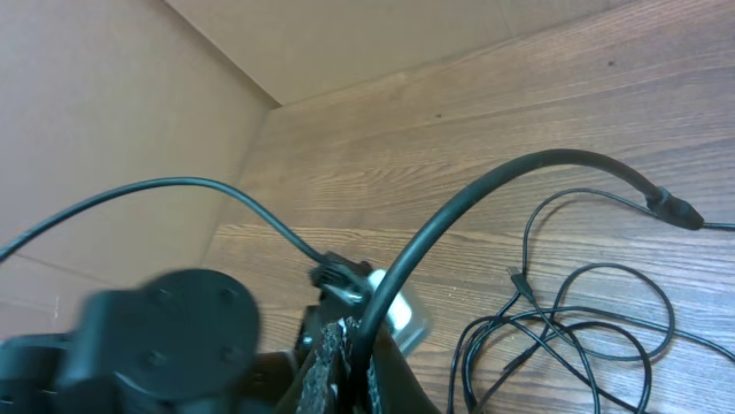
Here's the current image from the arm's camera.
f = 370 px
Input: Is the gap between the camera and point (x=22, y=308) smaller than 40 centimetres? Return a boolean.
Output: false
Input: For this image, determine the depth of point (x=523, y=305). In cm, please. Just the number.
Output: 44.8
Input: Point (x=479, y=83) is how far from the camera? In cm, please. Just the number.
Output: 65.7
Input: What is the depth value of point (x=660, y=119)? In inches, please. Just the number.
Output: 17.6
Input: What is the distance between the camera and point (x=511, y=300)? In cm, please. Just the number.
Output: 45.7
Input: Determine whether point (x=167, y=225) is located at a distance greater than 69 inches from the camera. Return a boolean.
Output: false
